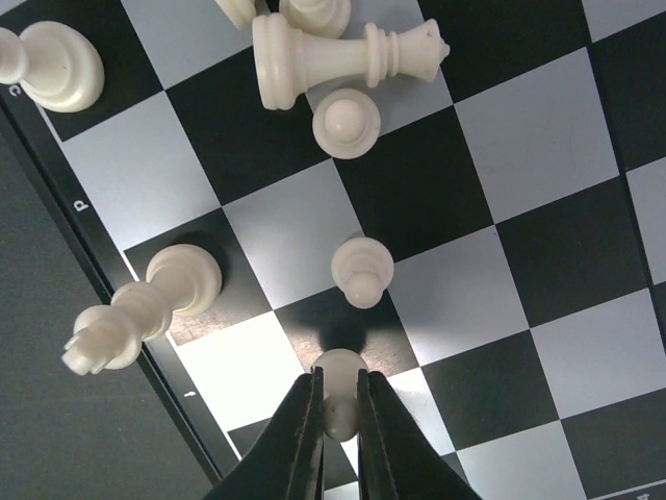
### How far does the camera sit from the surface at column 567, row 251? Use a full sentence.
The camera is separated from the surface at column 567, row 251 by 0.104 meters.

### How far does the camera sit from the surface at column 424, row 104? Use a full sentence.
The camera is separated from the surface at column 424, row 104 by 0.097 meters.

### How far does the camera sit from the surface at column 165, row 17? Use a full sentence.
The camera is separated from the surface at column 165, row 17 by 0.095 meters.

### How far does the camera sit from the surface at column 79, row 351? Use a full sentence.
The camera is separated from the surface at column 79, row 351 by 0.068 meters.

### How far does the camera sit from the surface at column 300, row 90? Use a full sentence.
The camera is separated from the surface at column 300, row 90 by 0.086 meters.

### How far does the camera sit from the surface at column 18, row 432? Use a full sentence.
The camera is separated from the surface at column 18, row 432 by 0.151 meters.

